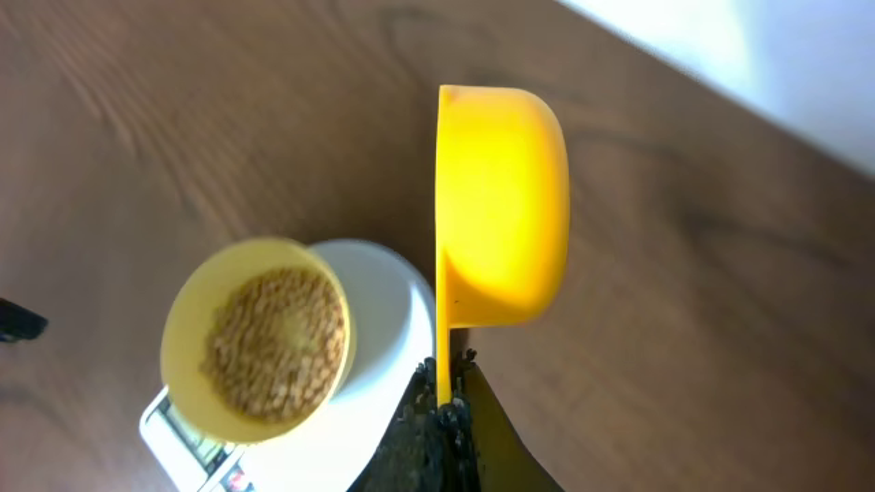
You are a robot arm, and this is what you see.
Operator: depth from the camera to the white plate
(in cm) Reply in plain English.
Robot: Its depth is about 29.4 centimeters.
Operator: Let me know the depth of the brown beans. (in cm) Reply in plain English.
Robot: 29.2 centimeters, roughly.
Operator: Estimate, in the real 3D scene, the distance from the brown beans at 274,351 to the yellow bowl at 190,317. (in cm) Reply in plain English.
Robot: Somewhere around 5.6 centimeters.
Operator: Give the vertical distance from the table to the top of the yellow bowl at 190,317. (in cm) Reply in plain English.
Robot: It reaches 7.9 centimeters.
